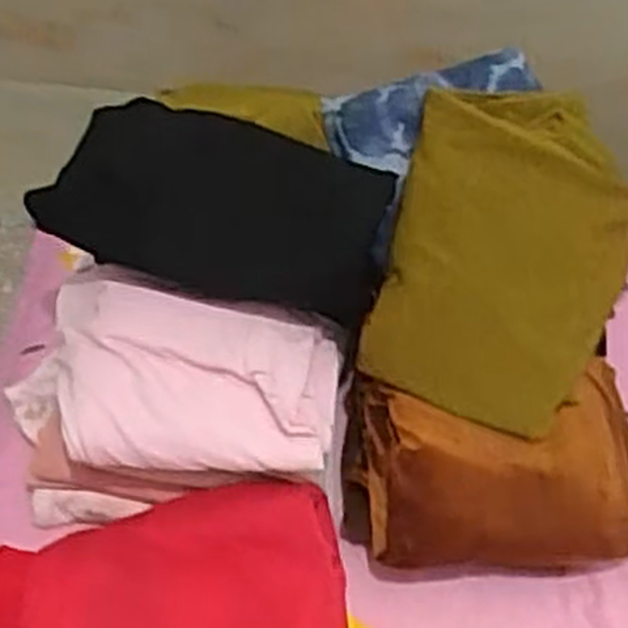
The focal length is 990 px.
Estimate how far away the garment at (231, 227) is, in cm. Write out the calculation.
Edge pixels: (26, 191), (373, 303)
Actual size ≈ 29.0 cm
Size in the image = √((373 - 26)² + (303 - 191)²) = 365 px
Distance from the camera = focal length × actual size / size in the image = 990 × 29.0 / 365 = 78.7 cm
